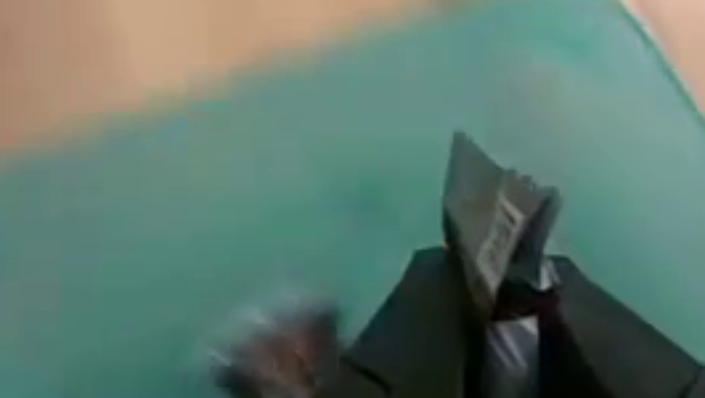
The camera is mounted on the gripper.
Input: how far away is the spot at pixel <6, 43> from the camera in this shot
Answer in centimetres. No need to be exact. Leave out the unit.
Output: 21
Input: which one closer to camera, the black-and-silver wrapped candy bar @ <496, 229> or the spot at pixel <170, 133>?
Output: black-and-silver wrapped candy bar @ <496, 229>
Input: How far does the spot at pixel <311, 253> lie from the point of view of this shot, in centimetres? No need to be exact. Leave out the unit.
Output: 19
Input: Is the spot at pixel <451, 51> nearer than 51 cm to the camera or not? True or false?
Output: True.
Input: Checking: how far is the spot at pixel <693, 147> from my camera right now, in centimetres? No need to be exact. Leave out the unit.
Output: 21
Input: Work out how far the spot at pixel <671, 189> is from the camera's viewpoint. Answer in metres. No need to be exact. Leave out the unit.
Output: 0.21
